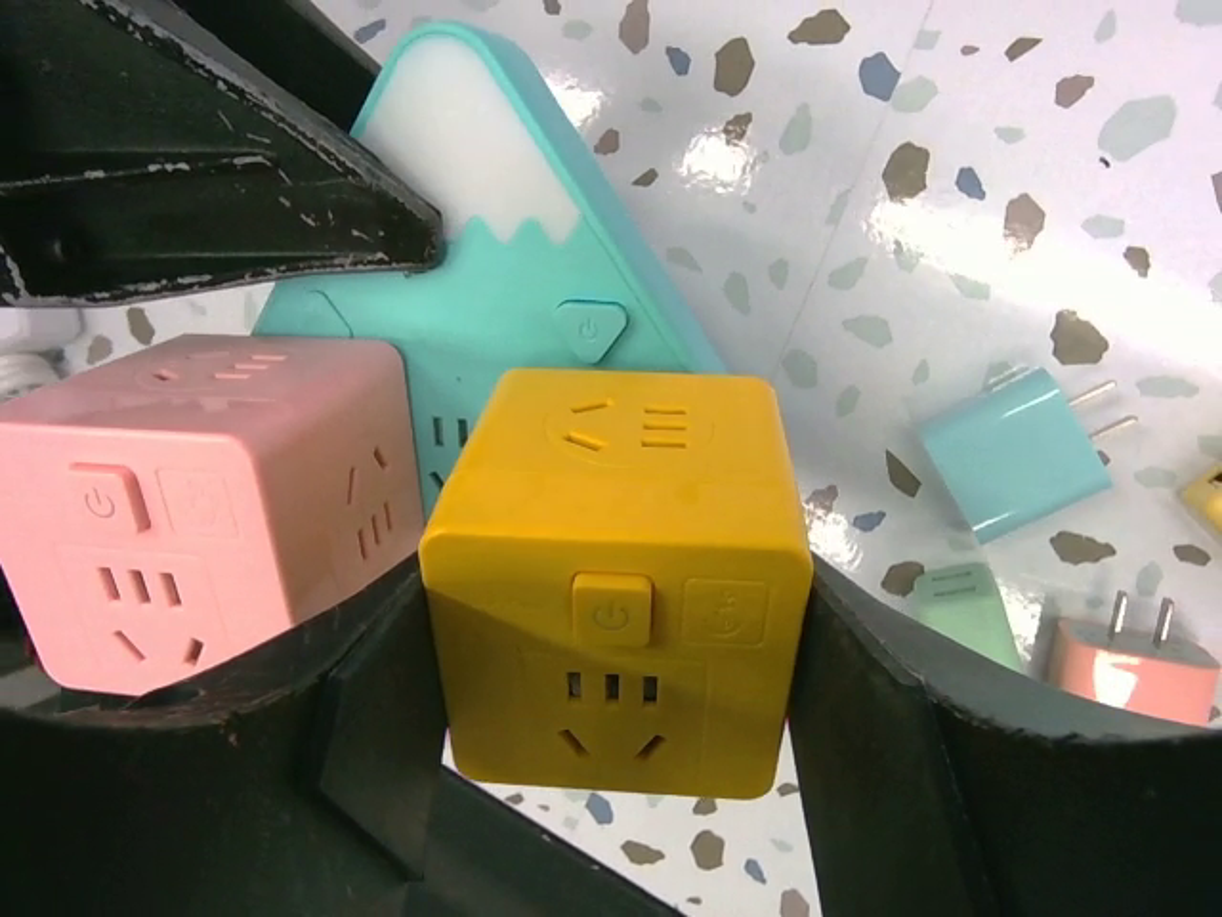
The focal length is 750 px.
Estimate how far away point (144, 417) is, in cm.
12.9
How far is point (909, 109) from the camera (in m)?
0.246
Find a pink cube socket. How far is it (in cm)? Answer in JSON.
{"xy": [201, 497], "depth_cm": 12.6}
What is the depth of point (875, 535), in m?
0.272
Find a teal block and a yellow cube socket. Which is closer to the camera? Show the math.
Teal block: at (478, 249), depth: about 16.1 cm
Yellow cube socket: at (621, 574), depth: about 10.9 cm
Depths: 10.9 < 16.1
Closer to the camera: yellow cube socket
